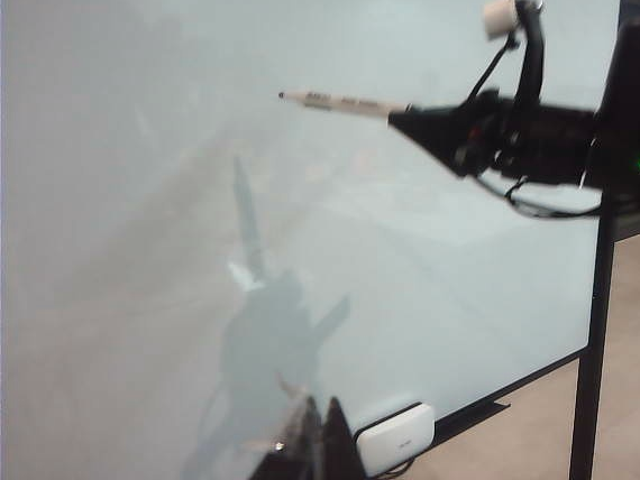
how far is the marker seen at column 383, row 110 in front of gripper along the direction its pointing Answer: 35.6 centimeters.
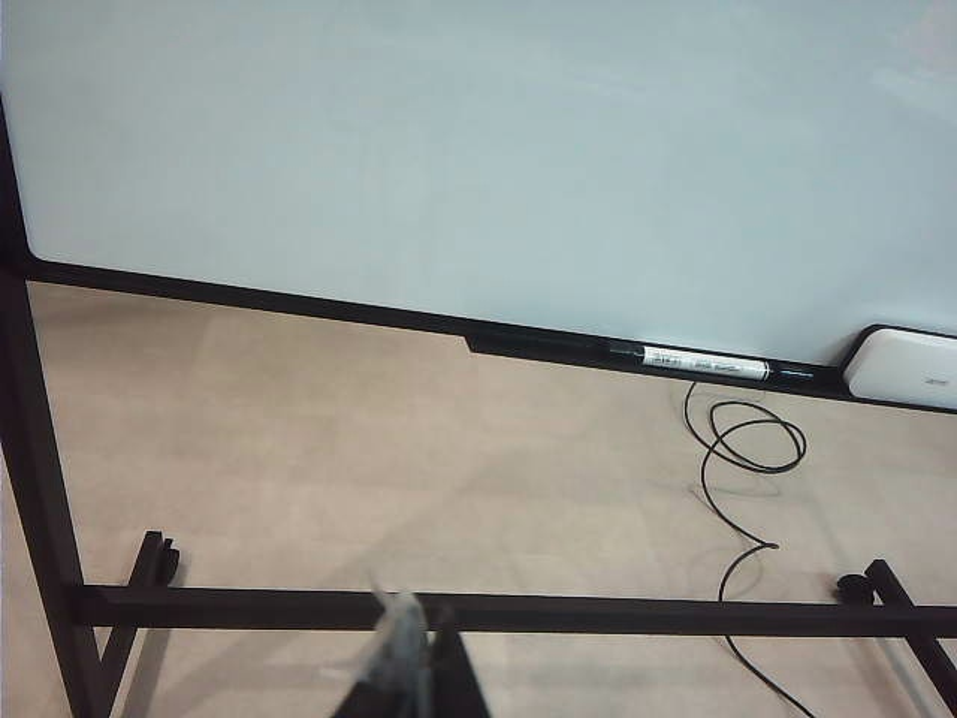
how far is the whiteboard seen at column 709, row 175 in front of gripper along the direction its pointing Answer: 39.5 centimeters.
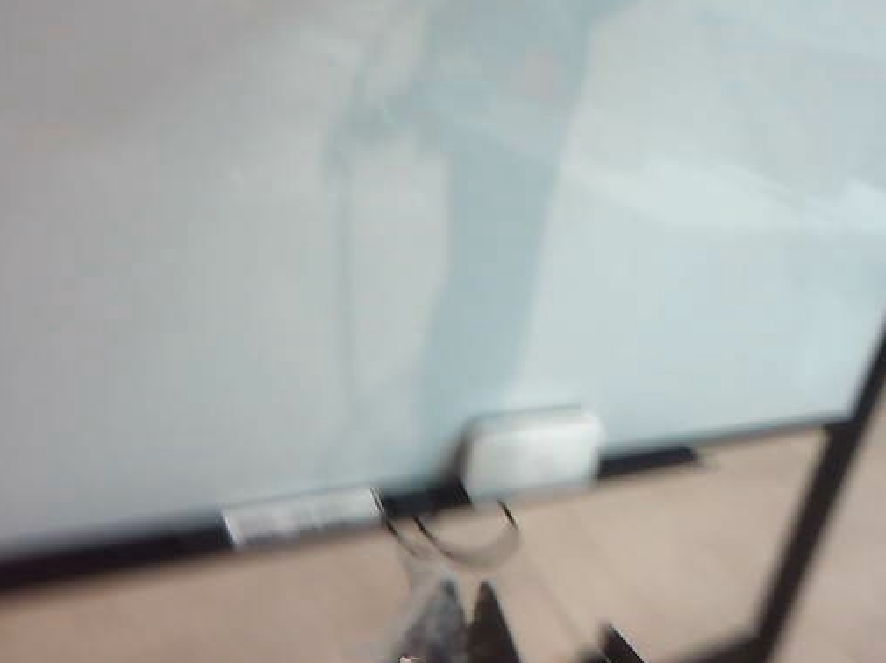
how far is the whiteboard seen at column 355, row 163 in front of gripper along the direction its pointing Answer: 39.1 centimeters.
